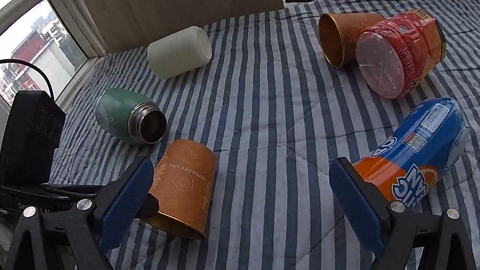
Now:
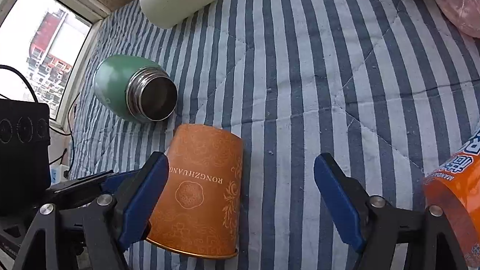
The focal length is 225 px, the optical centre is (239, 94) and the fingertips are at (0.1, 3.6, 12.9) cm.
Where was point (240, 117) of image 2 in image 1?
[212, 147]
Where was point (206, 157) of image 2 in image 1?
[196, 161]
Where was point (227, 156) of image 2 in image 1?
[209, 165]
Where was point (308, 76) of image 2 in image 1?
[263, 124]
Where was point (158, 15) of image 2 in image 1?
[160, 67]
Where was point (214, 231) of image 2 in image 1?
[196, 211]
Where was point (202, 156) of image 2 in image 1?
[194, 160]
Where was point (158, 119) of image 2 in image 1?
[150, 142]
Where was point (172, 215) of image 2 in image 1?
[170, 192]
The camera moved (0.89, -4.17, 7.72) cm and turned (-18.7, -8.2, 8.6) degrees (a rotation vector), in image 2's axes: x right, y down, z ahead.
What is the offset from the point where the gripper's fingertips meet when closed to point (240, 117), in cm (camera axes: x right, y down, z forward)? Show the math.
Same point in image 1: (212, 147)
Lens distortion: small
Without the rotation = (212, 147) rotated by (18.7, 8.2, -8.6) degrees = (247, 74)
Shift in y = 74 - 117 = -43 px
Pixels from centre = 74 - 94 = -20 px
Depth = (focal length · move down - pixels from centre · move ahead) / shift = (225 · (-4.17) - (-20) · 7.72) / (-43) = (-938.25 - (-154.4)) / (-43) = -783.85 / (-43) = 18.2 cm
Right of the camera = (x - centre x) · depth / focal length = (240 - 239) · 18.2 / 225 = 0.1 cm
Down from the camera = (y - centre y) · depth / focal length = (117 - 94) · 18.2 / 225 = 1.9 cm
From the fingertips = (right, down, depth) - fingertips = (0.1, 1.9, 18.2) - (0.1, 3.6, 12.9) = (0.0, -1.7, 5.3) cm
Between the fingers? no
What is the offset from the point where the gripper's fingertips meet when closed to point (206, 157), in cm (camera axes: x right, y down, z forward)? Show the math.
Same point in image 1: (196, 161)
Lens distortion: small
Without the rotation = (196, 161) rotated by (18.7, 8.2, -8.6) degrees = (234, 88)
Shift in y = 88 - 157 = -69 px
Pixels from centre = 88 - 94 = -6 px
Depth = (focal length · move down - pixels from centre · move ahead) / shift = (225 · (-4.17) - (-6) · 7.72) / (-69) = (-938.25 - (-46.32)) / (-69) = -891.93 / (-69) = 12.9 cm
Right of the camera ≈ -2.0 cm
Down from the camera ≈ 3.8 cm
From the fingertips = (right, down, depth) - fingertips = (-2.0, 3.8, 12.9) - (0.1, 3.6, 12.9) = (-2.1, 0.2, 0.0) cm
Between the fingers? maybe
